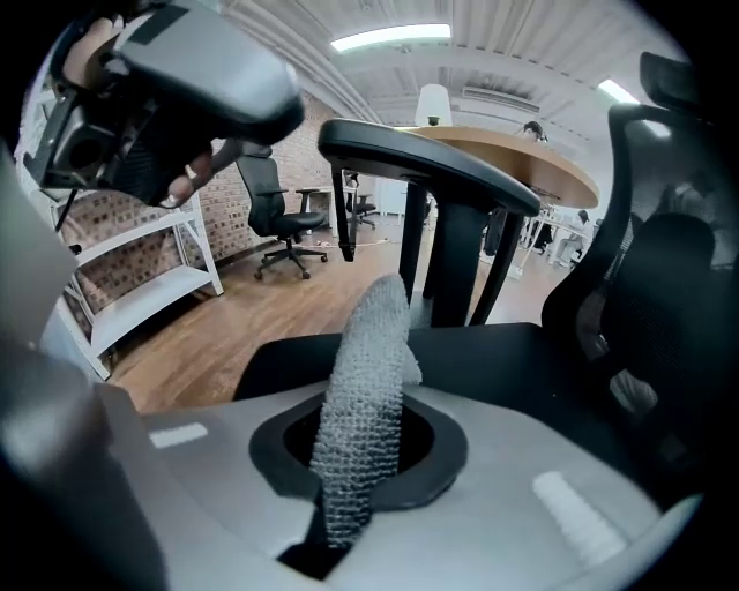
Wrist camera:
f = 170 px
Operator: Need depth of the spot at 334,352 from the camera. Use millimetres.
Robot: 146 mm
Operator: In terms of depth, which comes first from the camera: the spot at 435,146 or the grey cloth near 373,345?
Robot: the grey cloth near 373,345
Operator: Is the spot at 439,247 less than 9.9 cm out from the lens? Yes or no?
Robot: no
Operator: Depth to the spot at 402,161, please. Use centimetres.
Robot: 11 cm
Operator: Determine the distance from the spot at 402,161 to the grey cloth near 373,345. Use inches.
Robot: 5 in
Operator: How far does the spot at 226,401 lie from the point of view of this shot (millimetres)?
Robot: 470 mm
